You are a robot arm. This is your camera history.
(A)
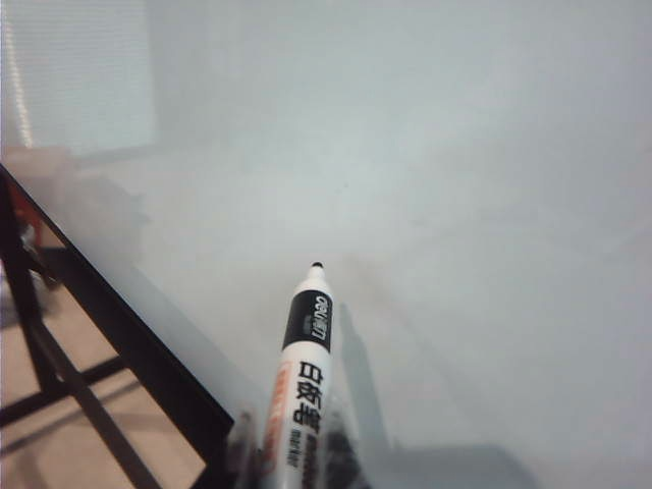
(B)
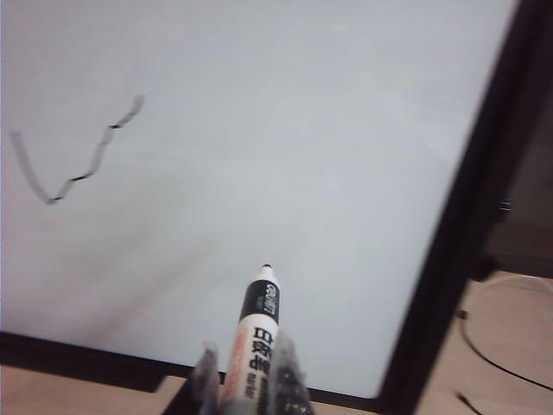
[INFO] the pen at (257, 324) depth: 124 mm
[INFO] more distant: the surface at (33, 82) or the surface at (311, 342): the surface at (311, 342)
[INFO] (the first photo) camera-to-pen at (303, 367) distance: 122 mm
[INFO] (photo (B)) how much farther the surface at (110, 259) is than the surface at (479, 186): 75 mm
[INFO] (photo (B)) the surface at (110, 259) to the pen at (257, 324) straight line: 279 mm
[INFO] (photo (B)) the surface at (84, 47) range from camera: 294 mm
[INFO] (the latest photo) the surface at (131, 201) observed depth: 335 mm
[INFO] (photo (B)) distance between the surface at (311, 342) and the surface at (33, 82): 321 mm
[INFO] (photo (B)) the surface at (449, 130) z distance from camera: 282 mm
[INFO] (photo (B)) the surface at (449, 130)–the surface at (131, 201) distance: 258 mm
